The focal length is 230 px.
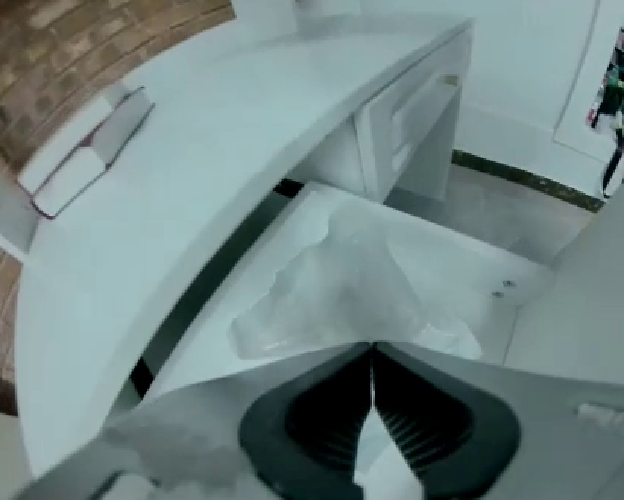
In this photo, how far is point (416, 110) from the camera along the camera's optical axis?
0.801 feet

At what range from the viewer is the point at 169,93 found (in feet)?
1.091

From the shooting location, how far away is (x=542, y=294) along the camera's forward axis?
0.503 ft

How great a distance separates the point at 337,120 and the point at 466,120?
1009mm

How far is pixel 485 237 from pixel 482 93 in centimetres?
63.8

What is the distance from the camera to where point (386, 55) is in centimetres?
17.8

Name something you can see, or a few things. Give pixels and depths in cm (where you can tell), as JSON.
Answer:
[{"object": "open drawer", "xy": [564, 303]}, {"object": "white counter", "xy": [223, 134], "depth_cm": 16.1}]

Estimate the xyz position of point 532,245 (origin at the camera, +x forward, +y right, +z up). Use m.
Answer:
(0.753, 0.996, -0.006)

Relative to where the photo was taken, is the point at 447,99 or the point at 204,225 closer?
the point at 204,225

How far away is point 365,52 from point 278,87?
0.111 m

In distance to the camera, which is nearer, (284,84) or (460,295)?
(284,84)

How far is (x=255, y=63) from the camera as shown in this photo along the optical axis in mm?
281

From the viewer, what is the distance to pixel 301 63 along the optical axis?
219 millimetres

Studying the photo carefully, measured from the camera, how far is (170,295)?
0.347ft

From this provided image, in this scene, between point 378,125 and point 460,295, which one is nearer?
point 378,125

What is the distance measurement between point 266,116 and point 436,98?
306 millimetres

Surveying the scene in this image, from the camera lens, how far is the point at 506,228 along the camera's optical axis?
81.6 cm

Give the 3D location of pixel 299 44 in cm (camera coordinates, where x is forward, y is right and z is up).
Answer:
(28.7, -3.6, 32.2)
